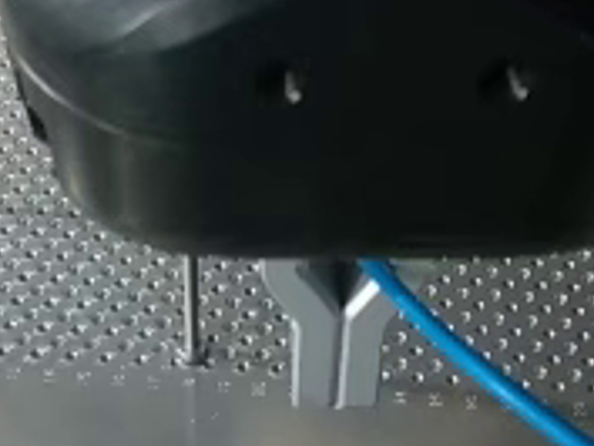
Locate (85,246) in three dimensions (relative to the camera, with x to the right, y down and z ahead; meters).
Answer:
(-0.135, 0.015, 0.648)

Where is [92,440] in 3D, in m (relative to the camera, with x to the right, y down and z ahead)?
(-0.110, 0.117, 0.537)

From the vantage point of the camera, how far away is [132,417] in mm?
550

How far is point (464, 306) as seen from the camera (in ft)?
2.052

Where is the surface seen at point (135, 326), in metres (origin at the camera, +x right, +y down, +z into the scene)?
(-0.096, 0.061, 0.599)

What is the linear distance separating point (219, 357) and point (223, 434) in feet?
0.180

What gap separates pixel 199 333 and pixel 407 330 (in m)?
0.126

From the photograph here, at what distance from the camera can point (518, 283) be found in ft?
2.110

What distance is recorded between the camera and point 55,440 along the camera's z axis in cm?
53.6

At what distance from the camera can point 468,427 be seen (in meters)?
0.558

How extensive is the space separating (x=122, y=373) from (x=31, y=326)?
66 millimetres

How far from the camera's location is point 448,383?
58.1cm

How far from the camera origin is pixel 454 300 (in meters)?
0.629

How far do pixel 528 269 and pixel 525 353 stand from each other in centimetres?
7.3

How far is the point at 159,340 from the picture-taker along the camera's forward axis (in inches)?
23.33

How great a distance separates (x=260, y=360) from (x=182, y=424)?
6.3 cm

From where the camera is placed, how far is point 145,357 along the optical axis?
1.914 ft
